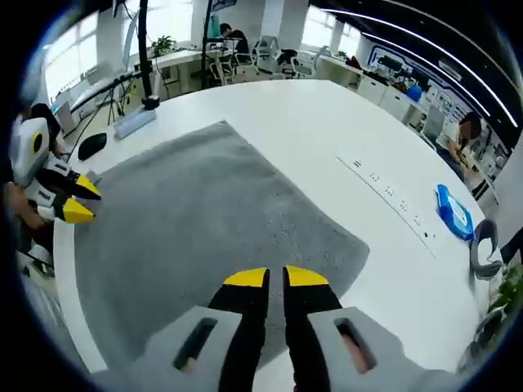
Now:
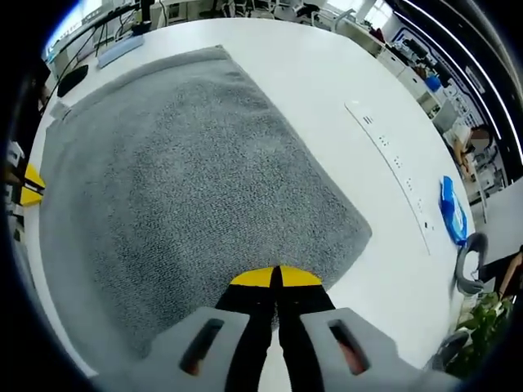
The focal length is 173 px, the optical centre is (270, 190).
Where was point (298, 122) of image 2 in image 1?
[301, 182]
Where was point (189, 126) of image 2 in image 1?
[221, 198]
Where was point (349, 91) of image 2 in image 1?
[338, 141]
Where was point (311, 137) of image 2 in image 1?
[313, 192]
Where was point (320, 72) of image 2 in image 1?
[311, 129]
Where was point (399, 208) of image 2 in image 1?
[395, 229]
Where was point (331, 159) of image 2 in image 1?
[331, 206]
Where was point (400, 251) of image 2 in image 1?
[403, 262]
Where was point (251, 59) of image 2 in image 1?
[254, 130]
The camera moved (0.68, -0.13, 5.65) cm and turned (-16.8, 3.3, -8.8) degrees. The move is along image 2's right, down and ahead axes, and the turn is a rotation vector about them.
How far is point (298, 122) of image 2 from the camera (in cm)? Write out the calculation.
Match in image 1: (301, 182)
Lens distortion: too large to triangulate
Depth by eye ~ 18.3 cm
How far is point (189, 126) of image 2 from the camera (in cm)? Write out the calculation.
Match in image 1: (221, 198)
Lens distortion: too large to triangulate
Depth by eye ~ 14.3 cm
